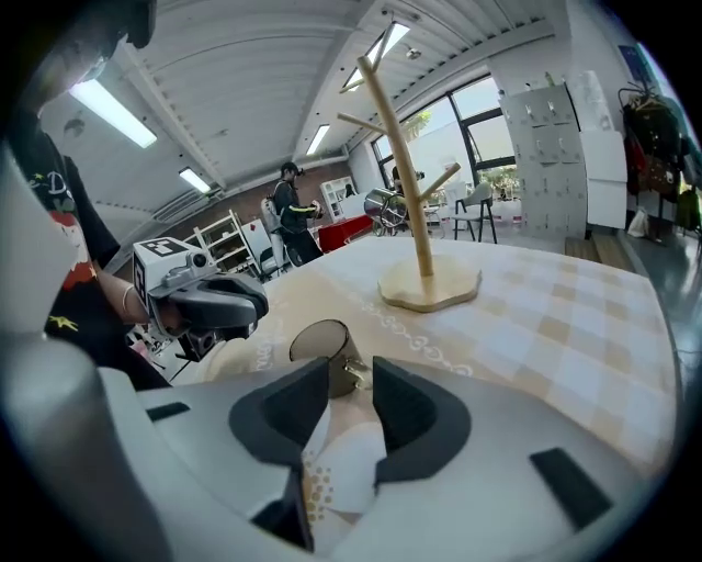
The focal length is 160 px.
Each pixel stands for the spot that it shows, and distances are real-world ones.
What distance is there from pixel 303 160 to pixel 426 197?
5077mm

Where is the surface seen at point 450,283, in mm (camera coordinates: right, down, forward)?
(135, 8, 201)

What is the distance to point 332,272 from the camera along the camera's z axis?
43.4cm

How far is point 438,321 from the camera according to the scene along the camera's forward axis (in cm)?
17.0

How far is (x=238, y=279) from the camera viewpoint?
0.179 m

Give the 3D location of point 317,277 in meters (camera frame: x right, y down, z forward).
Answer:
(-0.085, -0.002, 0.440)

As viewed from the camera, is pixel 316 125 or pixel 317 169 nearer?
pixel 316 125

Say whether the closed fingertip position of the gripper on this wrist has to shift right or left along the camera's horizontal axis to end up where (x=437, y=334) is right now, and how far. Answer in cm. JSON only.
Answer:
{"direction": "right", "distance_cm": 9.8}

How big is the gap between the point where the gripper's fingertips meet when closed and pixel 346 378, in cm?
3.6

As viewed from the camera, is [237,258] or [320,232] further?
[237,258]

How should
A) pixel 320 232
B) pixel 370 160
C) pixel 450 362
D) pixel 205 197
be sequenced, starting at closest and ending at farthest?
pixel 450 362 → pixel 320 232 → pixel 205 197 → pixel 370 160

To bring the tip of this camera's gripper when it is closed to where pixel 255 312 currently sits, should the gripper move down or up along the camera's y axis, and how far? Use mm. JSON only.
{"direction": "up", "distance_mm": 21}

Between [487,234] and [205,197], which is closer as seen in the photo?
[487,234]

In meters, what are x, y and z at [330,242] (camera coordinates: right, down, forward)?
(-0.211, -0.407, 1.847)

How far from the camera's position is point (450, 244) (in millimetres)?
342

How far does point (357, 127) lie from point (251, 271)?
4.494m

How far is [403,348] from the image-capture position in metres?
0.156

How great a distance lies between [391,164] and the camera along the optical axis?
12.703 ft

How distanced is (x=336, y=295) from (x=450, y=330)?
0.206 m

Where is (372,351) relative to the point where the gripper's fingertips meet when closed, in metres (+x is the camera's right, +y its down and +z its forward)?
(0.031, 0.025, 0.059)

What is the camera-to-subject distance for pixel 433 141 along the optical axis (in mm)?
2620

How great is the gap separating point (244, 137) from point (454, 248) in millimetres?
3674

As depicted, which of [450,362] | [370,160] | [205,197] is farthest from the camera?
[370,160]

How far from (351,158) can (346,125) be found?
4.552 feet

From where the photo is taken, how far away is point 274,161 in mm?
3469

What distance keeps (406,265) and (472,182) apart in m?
3.561

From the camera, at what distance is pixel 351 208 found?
1.883 meters
